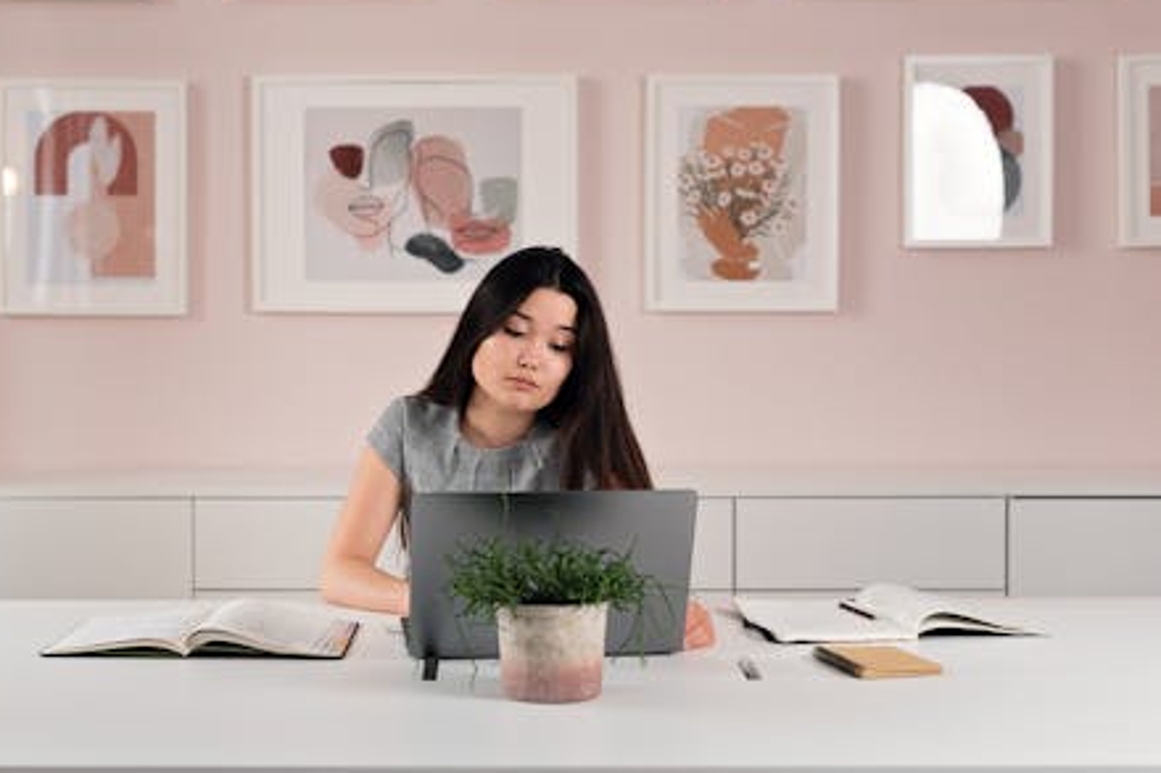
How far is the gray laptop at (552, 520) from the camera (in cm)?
220.7
